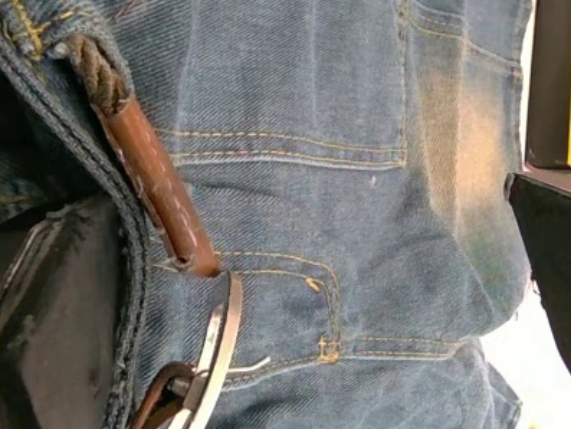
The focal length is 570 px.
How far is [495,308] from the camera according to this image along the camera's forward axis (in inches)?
12.93

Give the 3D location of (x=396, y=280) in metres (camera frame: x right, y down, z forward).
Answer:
(0.053, 0.031, 0.277)

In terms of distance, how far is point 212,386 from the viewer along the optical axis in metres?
0.108

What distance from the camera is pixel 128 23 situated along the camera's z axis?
129mm

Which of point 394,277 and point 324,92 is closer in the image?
point 324,92

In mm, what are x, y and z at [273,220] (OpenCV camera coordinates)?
(-4, 2, 195)

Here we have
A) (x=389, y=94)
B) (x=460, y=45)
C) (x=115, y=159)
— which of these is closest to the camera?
(x=115, y=159)

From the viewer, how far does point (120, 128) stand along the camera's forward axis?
0.272ft

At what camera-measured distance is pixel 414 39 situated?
0.291 m

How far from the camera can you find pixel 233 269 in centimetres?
17.7

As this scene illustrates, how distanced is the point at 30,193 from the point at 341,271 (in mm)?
153

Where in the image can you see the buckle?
(183, 406)

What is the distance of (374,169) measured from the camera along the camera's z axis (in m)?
0.259

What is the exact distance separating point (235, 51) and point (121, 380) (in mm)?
115

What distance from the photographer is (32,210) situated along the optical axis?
7.5 centimetres

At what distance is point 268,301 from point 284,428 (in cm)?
5.2

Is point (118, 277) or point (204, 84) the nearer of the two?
point (118, 277)

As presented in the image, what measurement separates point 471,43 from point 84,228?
0.337 metres
